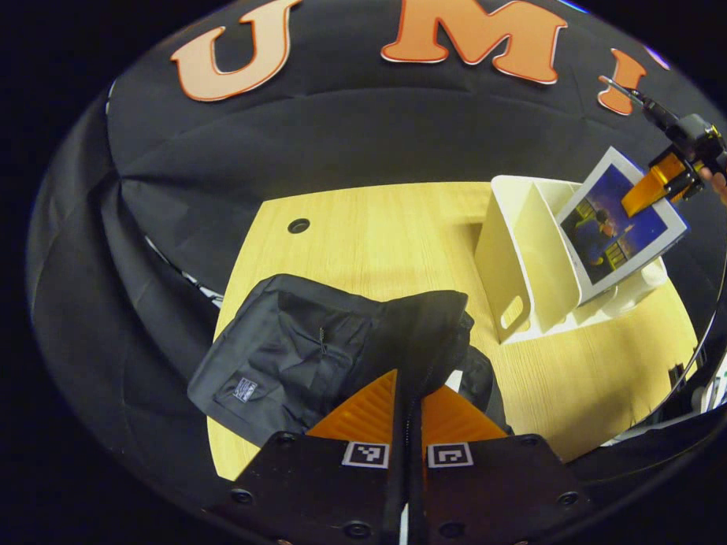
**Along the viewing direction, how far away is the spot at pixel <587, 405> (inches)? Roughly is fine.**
10 inches

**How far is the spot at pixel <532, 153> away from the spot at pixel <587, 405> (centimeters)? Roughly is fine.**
72 centimeters

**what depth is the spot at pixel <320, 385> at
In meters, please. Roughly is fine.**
0.32 meters

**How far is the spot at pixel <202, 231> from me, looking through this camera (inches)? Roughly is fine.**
28 inches

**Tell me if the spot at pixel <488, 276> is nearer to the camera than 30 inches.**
yes

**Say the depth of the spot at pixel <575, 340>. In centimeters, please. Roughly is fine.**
35 centimeters

